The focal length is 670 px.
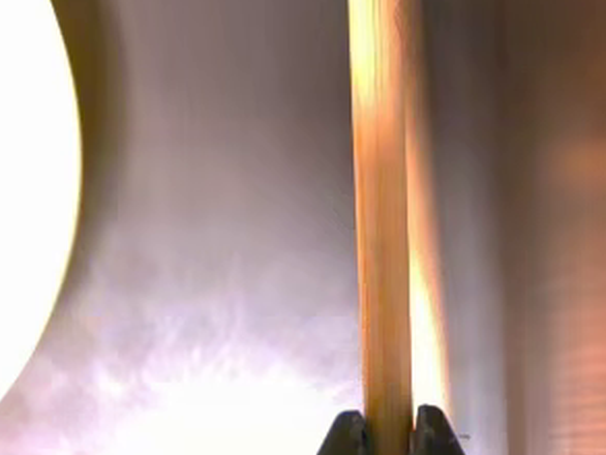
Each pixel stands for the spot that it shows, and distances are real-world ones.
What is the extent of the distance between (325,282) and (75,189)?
0.070 meters

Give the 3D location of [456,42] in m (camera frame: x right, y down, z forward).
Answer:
(0.042, -0.050, 0.178)

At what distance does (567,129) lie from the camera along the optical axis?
0.178m

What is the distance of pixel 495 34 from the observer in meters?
0.177

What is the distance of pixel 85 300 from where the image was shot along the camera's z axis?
19.0 centimetres

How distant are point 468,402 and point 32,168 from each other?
0.435 ft

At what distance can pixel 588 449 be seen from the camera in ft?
0.595

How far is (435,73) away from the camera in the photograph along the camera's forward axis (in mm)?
178

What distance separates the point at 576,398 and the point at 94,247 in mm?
139

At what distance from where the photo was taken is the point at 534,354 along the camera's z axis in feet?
0.592

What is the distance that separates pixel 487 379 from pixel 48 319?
0.121 metres

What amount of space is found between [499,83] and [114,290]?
0.390 ft

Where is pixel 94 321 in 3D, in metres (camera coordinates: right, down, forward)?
(-0.056, 0.026, 0.190)

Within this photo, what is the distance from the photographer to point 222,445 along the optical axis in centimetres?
18.8

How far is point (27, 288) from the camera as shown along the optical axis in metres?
0.185

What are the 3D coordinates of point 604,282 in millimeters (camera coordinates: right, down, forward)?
(84, 15, 179)

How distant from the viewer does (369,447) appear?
0.083 m

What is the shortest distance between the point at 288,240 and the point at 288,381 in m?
0.039
